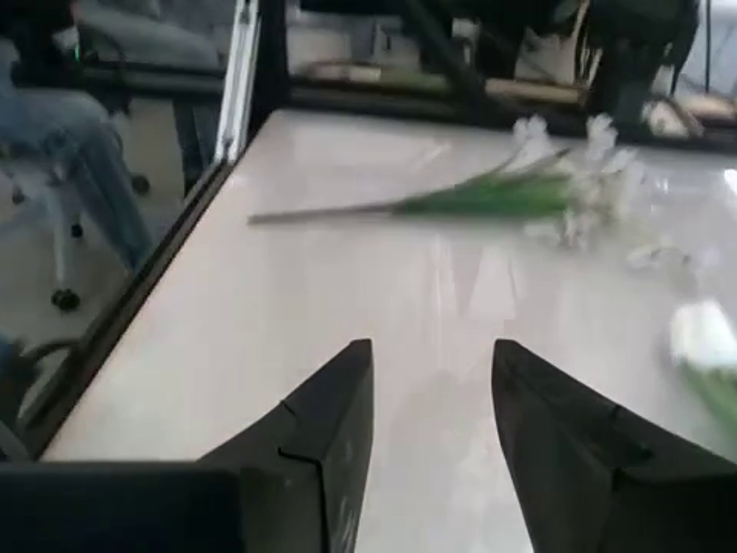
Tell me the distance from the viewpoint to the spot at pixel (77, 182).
Approx. 1167 mm.
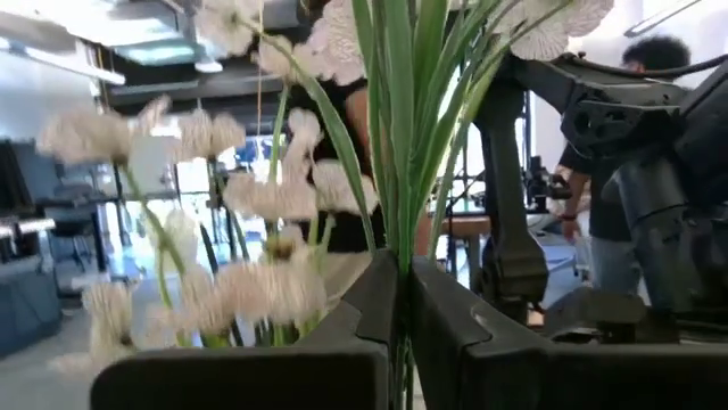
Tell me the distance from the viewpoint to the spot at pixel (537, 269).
Approx. 479 mm.
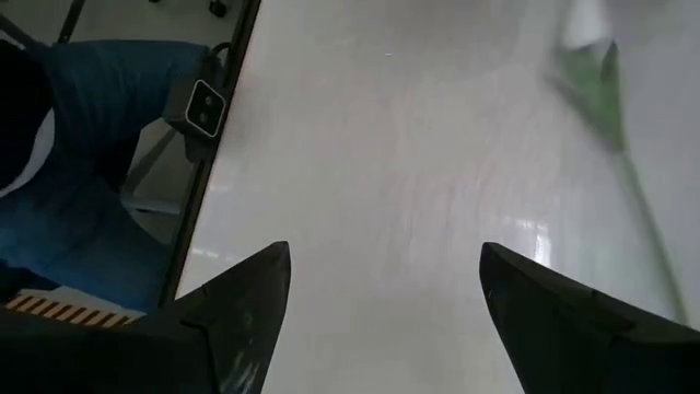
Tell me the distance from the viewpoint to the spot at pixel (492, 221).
Approx. 288 mm.
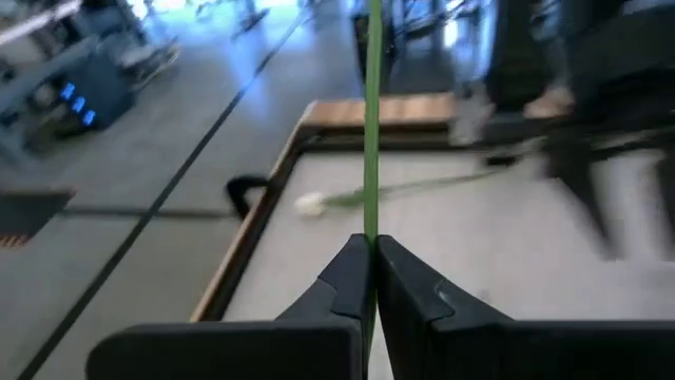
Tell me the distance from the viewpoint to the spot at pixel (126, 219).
Approx. 1923 mm.
